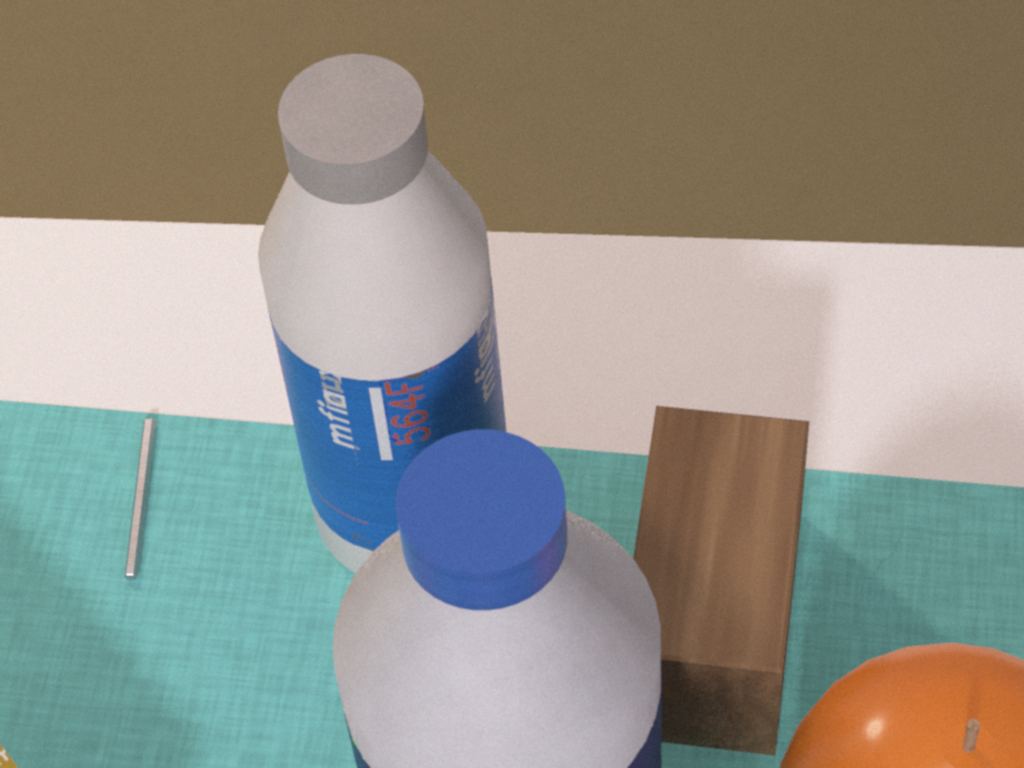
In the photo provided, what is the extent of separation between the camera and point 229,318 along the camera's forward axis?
2.164 feet

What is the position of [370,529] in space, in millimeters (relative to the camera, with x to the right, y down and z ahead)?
(-34, 35, 588)

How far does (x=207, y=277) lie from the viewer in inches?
26.31

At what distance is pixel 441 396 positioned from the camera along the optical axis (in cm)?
54.6

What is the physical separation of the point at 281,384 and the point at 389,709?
0.679 ft

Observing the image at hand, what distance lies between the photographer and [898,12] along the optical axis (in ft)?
5.492

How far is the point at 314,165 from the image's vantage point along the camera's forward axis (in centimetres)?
49.3

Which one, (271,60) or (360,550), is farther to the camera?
(271,60)

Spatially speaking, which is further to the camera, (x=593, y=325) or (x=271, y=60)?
(x=271, y=60)

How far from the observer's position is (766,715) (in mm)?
559

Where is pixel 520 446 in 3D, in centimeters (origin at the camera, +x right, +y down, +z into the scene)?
(0.2, 1.1, 43.4)

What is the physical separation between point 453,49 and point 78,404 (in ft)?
3.475

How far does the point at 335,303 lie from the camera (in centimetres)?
51.8

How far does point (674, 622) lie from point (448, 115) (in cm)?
112.0

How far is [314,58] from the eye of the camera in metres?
1.678

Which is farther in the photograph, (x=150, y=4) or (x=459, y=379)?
(x=150, y=4)

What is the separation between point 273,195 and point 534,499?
120.2cm
